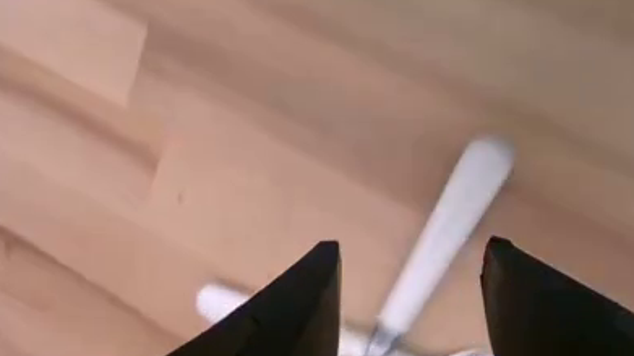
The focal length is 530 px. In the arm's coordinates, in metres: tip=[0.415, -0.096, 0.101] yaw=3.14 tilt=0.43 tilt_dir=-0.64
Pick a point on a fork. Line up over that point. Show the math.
Fork: pixel (480, 172)
Going straight down, the gripper lands at: (483, 195)
Offset right in the image: about -0.001 m
Offset up in the image: about 0.008 m
Image right, in the arm's axes = (cos(yaw), sin(yaw)) = (cos(3.14), sin(3.14)) = (-1.000, 0.002)
Image up, in the arm's axes = (-sin(yaw), cos(yaw)) = (-0.002, -1.000)
Move = offset right * image right + offset up * image up = -0.001 * (-1.000, 0.002) + 0.008 * (-0.002, -1.000) = (0.001, -0.008) m
New position = tip + move = (0.415, -0.096) + (0.001, -0.008) = (0.416, -0.104) m
Length of the move = sqrt(0.001^2 + (-0.008)^2) = 0.008 m
Lined up before the move (within 0.02 m)? 0.008 < 0.02, so yes
